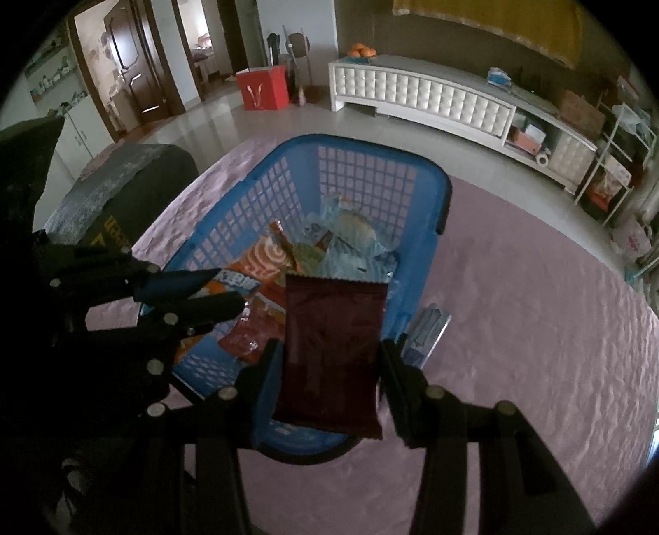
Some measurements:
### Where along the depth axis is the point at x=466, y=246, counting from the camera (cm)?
around 29.8 centimetres

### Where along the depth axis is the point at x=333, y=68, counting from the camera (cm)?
around 113.7 centimetres

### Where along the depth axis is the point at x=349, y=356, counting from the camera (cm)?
around 12.6 centimetres

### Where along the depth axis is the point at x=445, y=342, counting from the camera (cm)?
around 24.0 centimetres

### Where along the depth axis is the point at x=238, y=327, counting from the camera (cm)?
around 23.8 centimetres

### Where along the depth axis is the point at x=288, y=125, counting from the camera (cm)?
around 135.8 centimetres

